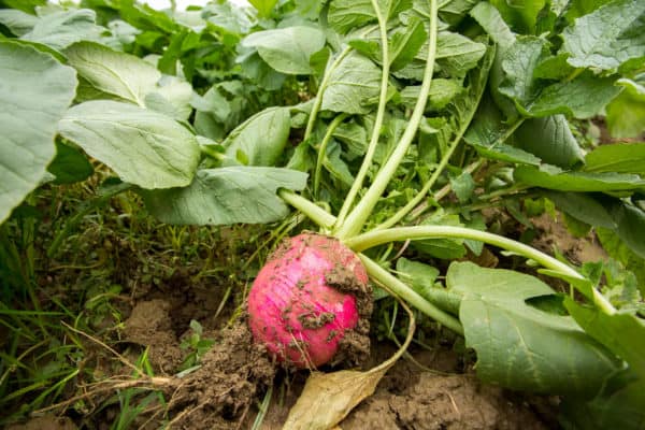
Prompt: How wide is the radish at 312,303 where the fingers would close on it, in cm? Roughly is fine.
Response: Approximately 8 cm

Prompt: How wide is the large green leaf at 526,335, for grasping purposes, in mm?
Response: Approximately 65 mm

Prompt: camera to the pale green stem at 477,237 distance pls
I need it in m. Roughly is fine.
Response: Approximately 0.43 m

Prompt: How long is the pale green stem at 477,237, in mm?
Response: Approximately 189 mm

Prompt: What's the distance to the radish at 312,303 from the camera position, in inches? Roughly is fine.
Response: Approximately 16 in

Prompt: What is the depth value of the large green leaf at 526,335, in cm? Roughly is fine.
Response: Approximately 38 cm

